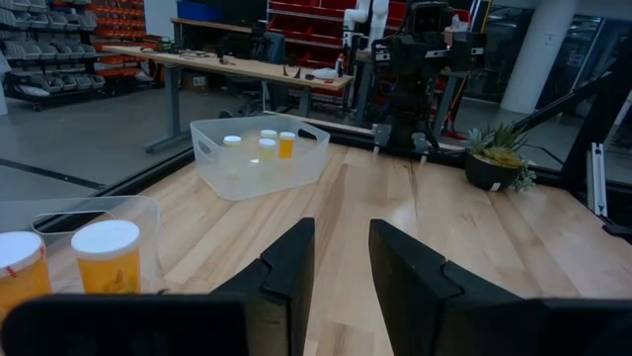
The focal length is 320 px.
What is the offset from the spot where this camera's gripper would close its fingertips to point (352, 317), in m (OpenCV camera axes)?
(0.021, 0.108, 0.184)

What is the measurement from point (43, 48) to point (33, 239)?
4.672 metres

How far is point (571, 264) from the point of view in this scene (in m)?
0.424

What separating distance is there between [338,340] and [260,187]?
0.867 ft

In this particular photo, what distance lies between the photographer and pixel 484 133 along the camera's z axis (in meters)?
0.634

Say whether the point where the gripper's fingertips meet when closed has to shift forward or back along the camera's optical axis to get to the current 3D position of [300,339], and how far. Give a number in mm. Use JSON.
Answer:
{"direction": "back", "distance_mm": 32}

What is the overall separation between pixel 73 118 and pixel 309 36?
3.271 meters

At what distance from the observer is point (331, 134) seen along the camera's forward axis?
30.33 inches

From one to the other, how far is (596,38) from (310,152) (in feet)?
20.903

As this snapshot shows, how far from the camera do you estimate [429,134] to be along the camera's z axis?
2.372ft

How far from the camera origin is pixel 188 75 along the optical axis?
492.3cm

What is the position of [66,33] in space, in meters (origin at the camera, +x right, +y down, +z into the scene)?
(-3.047, -1.778, 3.824)

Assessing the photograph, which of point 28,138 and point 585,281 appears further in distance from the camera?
point 28,138

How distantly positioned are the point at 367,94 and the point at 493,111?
3.702 metres

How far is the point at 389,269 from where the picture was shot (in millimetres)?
84

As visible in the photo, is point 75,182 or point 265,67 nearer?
point 75,182

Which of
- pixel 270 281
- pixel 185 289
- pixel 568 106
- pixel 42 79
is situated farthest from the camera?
pixel 42 79

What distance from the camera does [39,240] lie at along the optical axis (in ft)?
0.753

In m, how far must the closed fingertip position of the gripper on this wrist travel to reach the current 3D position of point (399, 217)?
0.391

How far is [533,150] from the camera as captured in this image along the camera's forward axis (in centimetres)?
432.2

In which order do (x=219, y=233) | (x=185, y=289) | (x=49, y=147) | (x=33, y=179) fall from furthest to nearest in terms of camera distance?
(x=49, y=147)
(x=33, y=179)
(x=219, y=233)
(x=185, y=289)

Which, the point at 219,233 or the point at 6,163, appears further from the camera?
the point at 6,163

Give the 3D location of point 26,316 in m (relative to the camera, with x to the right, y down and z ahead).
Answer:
(-0.031, 0.015, 0.034)

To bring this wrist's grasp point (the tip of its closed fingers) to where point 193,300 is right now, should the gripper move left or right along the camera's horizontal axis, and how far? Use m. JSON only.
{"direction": "left", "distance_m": 0.024}

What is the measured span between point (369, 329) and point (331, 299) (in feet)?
0.152

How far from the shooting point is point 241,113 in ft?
13.679

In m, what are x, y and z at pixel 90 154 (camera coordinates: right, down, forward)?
(-1.915, -0.214, 2.657)
